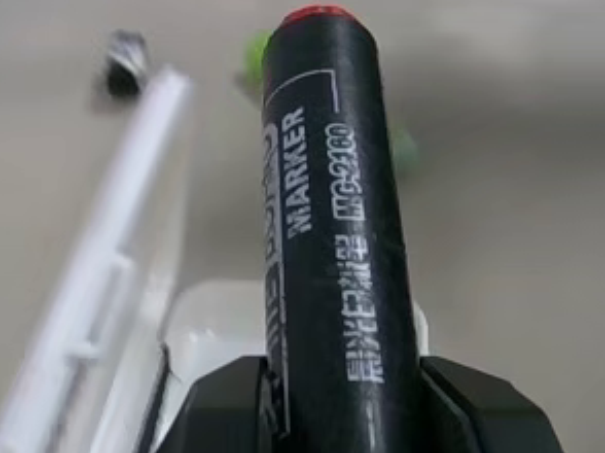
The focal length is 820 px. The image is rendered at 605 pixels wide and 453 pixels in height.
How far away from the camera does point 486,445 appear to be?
71mm

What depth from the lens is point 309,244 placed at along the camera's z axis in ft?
0.32

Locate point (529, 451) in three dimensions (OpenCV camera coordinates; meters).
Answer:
(0.020, 0.020, 0.070)

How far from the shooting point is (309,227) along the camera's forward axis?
99mm

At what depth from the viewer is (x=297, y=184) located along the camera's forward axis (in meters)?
0.10

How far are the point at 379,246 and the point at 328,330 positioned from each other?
0.049 feet

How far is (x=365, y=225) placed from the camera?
0.10 m

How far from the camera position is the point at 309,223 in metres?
0.10

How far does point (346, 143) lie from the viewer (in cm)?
10.9

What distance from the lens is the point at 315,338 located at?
0.09 metres

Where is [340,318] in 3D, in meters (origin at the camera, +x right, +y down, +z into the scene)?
(0.004, 0.010, 0.090)

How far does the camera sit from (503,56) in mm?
434

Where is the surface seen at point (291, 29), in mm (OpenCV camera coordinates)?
(-2, -29, 126)
